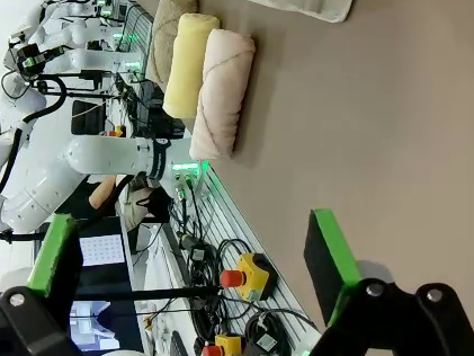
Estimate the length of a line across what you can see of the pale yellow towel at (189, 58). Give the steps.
Actual span ≈ 21.4 cm
Endpoints: (174, 117), (201, 15)
Apparent span = √((201 − 174)² + (117 − 15)²) = 106 px
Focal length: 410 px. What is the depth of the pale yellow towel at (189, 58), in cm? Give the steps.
Distance = focal length × actual span / apparent span = 410 × 21.4 / 106 = 82.8 cm
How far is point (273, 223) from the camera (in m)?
0.551
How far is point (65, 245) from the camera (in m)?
0.117
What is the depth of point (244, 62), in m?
0.617
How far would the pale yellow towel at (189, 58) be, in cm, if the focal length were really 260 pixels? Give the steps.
Distance = focal length × actual span / apparent span = 260 × 21.4 / 106 = 52.5 cm
